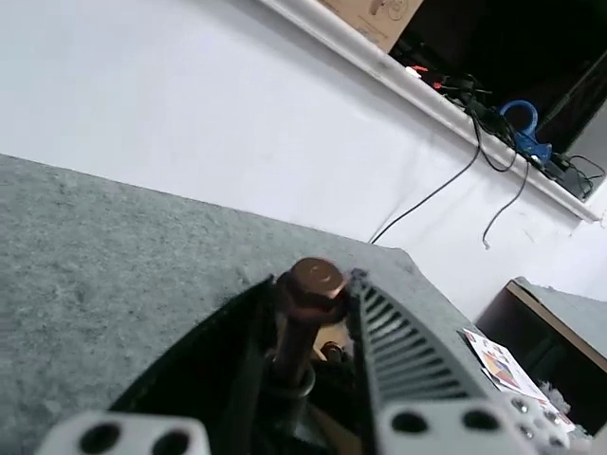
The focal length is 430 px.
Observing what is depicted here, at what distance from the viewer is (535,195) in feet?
2.873

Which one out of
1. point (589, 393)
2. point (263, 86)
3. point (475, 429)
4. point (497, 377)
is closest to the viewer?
point (475, 429)

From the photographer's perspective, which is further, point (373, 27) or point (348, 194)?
point (348, 194)

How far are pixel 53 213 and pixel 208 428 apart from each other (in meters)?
0.333

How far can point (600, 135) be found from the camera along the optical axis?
3.207ft

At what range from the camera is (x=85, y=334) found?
0.874 feet

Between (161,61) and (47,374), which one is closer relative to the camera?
(47,374)

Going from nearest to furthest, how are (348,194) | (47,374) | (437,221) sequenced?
(47,374) < (348,194) < (437,221)

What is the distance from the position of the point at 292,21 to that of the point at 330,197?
25.5 cm

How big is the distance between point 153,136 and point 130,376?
263 mm

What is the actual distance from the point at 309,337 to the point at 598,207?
1.157m

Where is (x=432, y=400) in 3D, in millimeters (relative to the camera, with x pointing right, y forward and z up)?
(25, 84, -34)

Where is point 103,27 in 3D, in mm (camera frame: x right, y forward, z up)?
(-170, 364, 169)

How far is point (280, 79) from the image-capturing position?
1.554 ft

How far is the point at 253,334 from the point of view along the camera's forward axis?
0.108m

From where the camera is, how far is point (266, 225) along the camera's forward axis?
565 mm

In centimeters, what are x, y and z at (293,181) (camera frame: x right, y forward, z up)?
(-1.4, 57.0, 6.0)

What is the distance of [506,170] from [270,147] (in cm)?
47.2

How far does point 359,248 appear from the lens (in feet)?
2.229

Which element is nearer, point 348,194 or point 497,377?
point 497,377

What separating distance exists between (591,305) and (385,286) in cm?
108.4

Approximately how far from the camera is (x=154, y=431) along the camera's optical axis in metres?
0.074

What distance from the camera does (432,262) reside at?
846 mm
